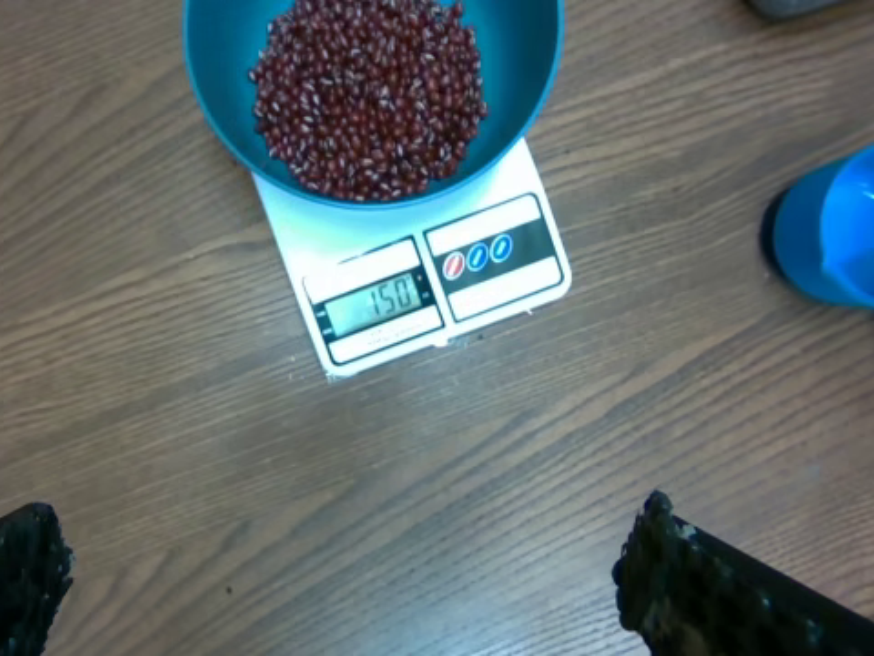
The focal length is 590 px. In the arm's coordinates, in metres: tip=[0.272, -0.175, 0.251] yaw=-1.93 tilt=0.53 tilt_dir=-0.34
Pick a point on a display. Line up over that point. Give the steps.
Display: at (386, 299)
Going straight down, the gripper lands at: (357, 416)
Error right in the image: about 0.017 m
Error up in the image: about 0.068 m
Image right, in the arm's axes = (cos(yaw), sin(yaw)) = (cos(-1.93), sin(-1.93)) = (-0.352, -0.936)
Image up, in the arm's axes = (-sin(yaw), cos(yaw)) = (0.936, -0.352)
Move = error right * image right + error up * image up = 0.017 * (-0.352, -0.936) + 0.068 * (0.936, -0.352) = (0.058, -0.040) m
Goal = tip + move = (0.272, -0.175) + (0.058, -0.040) = (0.330, -0.215) m
Length of the move = sqrt(0.058^2 + (-0.040)^2) = 0.070 m
Already lined up (within 0.02 m)? 0.070 >= 0.02, so no
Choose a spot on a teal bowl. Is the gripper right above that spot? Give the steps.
Teal bowl: at (512, 51)
Going straight down, the gripper lands at: (357, 416)
Error right in the image: about 0.078 m
Error up in the image: about 0.190 m
Image right, in the arm's axes = (cos(yaw), sin(yaw)) = (cos(-1.93), sin(-1.93)) = (-0.352, -0.936)
Image up, in the arm's axes = (-sin(yaw), cos(yaw)) = (0.936, -0.352)
Move = error right * image right + error up * image up = 0.078 * (-0.352, -0.936) + 0.190 * (0.936, -0.352) = (0.150, -0.140) m
Goal = tip + move = (0.272, -0.175) + (0.150, -0.140) = (0.422, -0.315) m
Length of the move = sqrt(0.150^2 + (-0.140)^2) = 0.205 m
Lined up (within 0.02 m)? 0.205 >= 0.02, so no
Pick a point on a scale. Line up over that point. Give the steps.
Scale: at (428, 270)
Going straight down, the gripper lands at: (357, 416)
Error right in the image: about 0.041 m
Error up in the image: about 0.085 m
Image right, in the arm's axes = (cos(yaw), sin(yaw)) = (cos(-1.93), sin(-1.93)) = (-0.352, -0.936)
Image up, in the arm's axes = (-sin(yaw), cos(yaw)) = (0.936, -0.352)
Move = error right * image right + error up * image up = 0.041 * (-0.352, -0.936) + 0.085 * (0.936, -0.352) = (0.065, -0.068) m
Goal = tip + move = (0.272, -0.175) + (0.065, -0.068) = (0.337, -0.243) m
Length of the move = sqrt(0.065^2 + (-0.068)^2) = 0.094 m
Already lined up (within 0.02 m)? 0.094 >= 0.02, so no
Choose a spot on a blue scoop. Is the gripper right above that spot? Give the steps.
Blue scoop: at (856, 212)
Going straight down, the gripper lands at: (357, 416)
Error right in the image: about 0.296 m
Error up in the image: about 0.123 m
Image right, in the arm's axes = (cos(yaw), sin(yaw)) = (cos(-1.93), sin(-1.93)) = (-0.352, -0.936)
Image up, in the arm's axes = (-sin(yaw), cos(yaw)) = (0.936, -0.352)
Move = error right * image right + error up * image up = 0.296 * (-0.352, -0.936) + 0.123 * (0.936, -0.352) = (0.011, -0.320) m
Goal = tip + move = (0.272, -0.175) + (0.011, -0.320) = (0.283, -0.495) m
Length of the move = sqrt(0.011^2 + (-0.320)^2) = 0.320 m
Lined up (within 0.02 m)? 0.320 >= 0.02, so no
